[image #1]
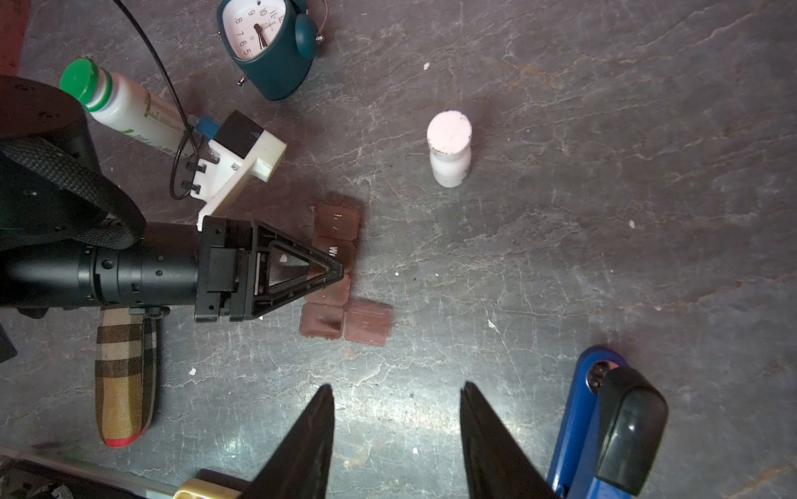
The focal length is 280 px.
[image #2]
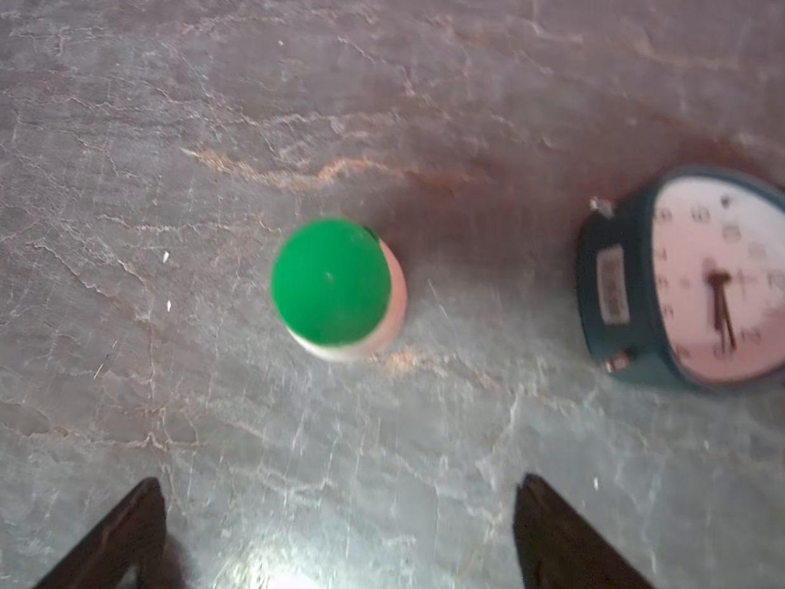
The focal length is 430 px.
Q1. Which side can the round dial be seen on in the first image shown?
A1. Left

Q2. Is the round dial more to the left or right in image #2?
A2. Right

